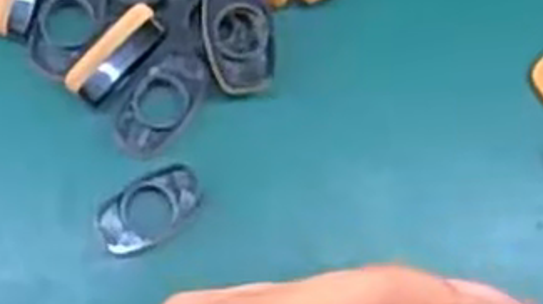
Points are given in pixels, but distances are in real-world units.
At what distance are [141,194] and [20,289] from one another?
4.5 cm

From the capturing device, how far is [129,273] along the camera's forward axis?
1.114 ft

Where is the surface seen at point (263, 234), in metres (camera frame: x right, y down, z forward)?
(-0.003, 0.025, 0.355)

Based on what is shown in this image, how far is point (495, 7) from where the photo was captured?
0.363m

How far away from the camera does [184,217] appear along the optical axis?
0.348m

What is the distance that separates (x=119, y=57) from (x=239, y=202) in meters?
0.060

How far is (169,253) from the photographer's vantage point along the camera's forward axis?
13.61 inches

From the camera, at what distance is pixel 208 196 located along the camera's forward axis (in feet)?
1.153

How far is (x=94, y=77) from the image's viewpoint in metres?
0.325

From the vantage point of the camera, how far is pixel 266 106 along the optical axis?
0.355m

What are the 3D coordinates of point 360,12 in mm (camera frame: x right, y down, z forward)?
(26, -42, 358)

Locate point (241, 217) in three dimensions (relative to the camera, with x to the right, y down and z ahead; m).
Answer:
(-0.009, 0.020, 0.354)

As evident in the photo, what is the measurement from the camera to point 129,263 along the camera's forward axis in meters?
0.340

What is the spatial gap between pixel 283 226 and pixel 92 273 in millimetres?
60

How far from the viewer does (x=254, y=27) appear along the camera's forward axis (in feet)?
1.104

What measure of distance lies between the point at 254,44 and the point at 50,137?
65mm
